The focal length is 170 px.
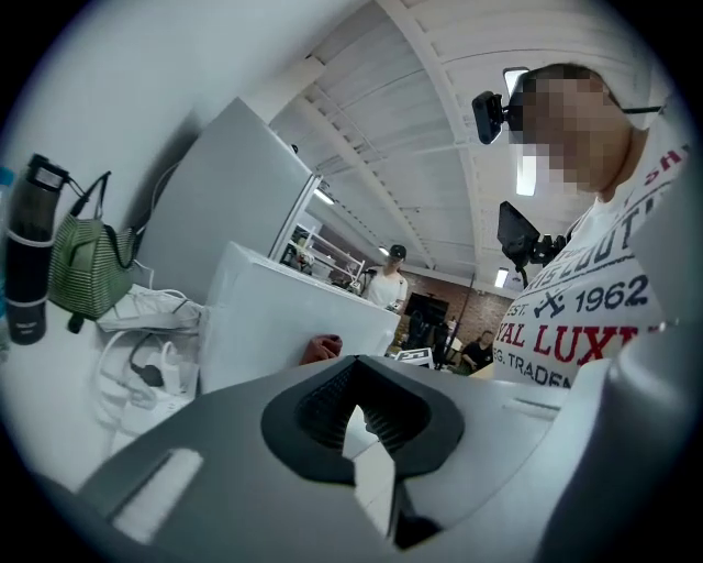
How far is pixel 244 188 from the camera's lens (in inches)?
20.90

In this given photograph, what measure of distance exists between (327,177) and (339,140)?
964 millimetres

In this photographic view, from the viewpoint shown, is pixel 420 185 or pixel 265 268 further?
pixel 420 185

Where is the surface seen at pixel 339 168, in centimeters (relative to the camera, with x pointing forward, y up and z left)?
(263.4, 193.8, 22.5)

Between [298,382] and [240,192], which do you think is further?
[240,192]

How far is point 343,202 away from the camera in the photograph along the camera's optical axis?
3.751 m

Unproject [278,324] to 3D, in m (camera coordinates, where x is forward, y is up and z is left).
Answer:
(0.223, -0.068, 0.107)

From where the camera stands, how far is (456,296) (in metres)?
3.833

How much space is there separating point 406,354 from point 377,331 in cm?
17.3

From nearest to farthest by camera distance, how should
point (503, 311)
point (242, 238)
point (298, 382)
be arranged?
point (298, 382) → point (242, 238) → point (503, 311)

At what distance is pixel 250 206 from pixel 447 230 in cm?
350.3

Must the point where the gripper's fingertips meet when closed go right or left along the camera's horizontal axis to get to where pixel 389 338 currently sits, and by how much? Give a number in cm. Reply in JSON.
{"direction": "right", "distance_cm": 10.2}

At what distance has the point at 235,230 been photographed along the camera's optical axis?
56.1 centimetres

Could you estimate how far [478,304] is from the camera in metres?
3.680

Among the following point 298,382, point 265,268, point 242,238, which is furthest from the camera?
point 242,238

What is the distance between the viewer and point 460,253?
3.657 meters

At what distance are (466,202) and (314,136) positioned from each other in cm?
252.8

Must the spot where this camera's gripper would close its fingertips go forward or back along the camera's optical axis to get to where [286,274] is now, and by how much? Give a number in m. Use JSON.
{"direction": "forward", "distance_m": 0.104}

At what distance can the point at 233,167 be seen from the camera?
1.528 ft

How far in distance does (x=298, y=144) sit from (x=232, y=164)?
2655 millimetres

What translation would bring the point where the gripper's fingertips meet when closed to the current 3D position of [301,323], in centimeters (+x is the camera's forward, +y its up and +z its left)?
(14.2, -2.0, 8.9)

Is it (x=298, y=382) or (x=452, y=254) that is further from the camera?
(x=452, y=254)

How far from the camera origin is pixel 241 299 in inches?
7.07

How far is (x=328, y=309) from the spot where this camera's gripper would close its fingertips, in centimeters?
18.2

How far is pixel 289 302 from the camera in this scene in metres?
0.228

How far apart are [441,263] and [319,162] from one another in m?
3.815

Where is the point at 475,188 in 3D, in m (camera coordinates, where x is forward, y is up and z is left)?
(1.640, 1.111, -1.521)
